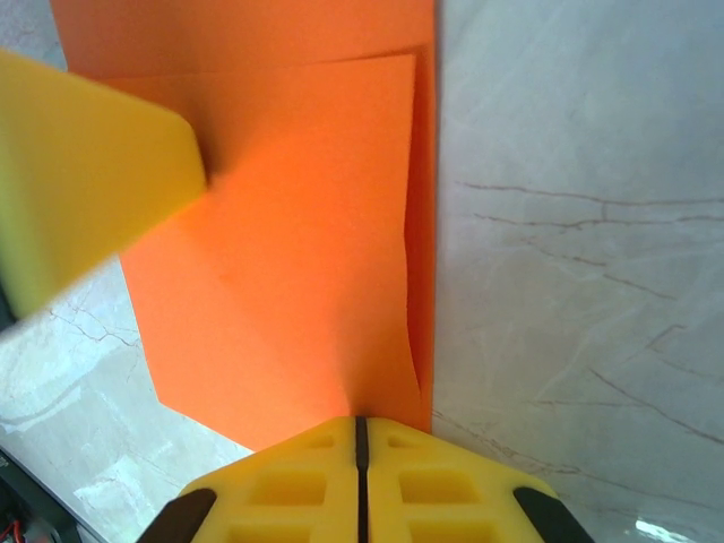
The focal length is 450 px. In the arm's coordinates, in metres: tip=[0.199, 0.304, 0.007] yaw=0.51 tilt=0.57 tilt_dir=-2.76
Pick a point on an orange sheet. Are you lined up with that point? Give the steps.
Orange sheet: pixel (149, 40)
Spot straight below the gripper: (367, 436)
Gap right in the picture ≈ -0.048 m
Gap up in the picture ≈ 0.078 m
Picture right, in the arm's axes = (cos(yaw), sin(yaw)) = (cos(0.51), sin(0.51)) = (0.873, 0.488)
Picture up, in the arm's axes = (-sin(yaw), cos(yaw)) = (-0.488, 0.873)
Move = gap right · picture right + gap up · picture up = -0.048 · (0.873, 0.488) + 0.078 · (-0.488, 0.873) = (-0.080, 0.045) m
Target = tip + move = (0.199, 0.304) + (-0.080, 0.045) = (0.119, 0.349) m
Length of the move = √((-0.080)² + 0.045²) = 0.092 m
Lined up (within 0.02 m)? 0.092 ≥ 0.02, so no
